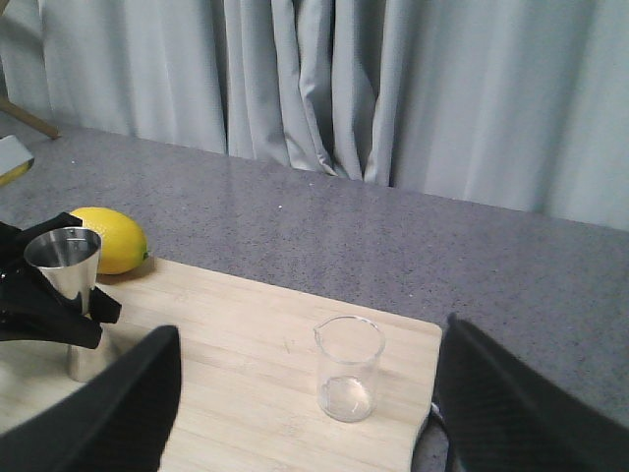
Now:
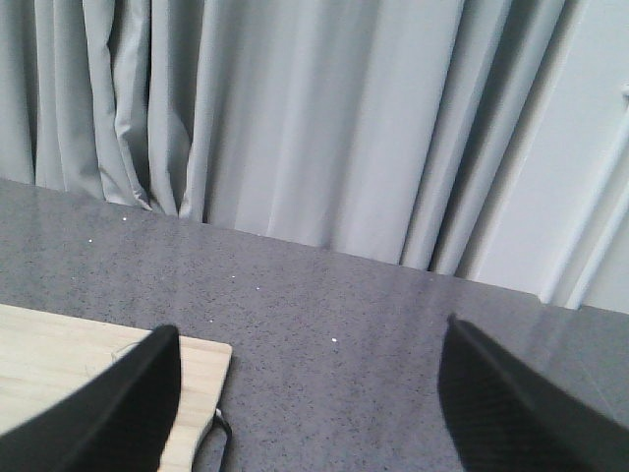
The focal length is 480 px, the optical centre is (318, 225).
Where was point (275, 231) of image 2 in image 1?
[474, 194]
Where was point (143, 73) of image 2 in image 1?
[328, 23]
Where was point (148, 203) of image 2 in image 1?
[333, 167]
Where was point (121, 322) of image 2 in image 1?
[315, 291]
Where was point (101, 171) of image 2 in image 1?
[287, 137]
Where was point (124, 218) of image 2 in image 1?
[310, 184]
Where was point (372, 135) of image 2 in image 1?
[612, 63]
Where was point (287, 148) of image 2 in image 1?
[492, 92]
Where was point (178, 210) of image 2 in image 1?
[363, 174]
